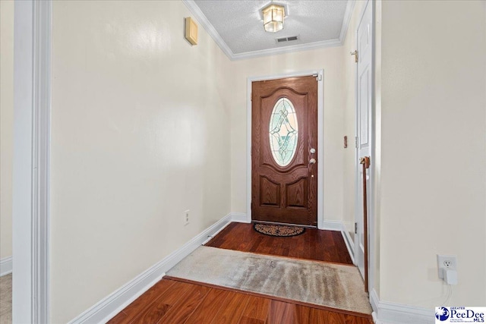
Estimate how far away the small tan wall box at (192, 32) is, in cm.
214.1
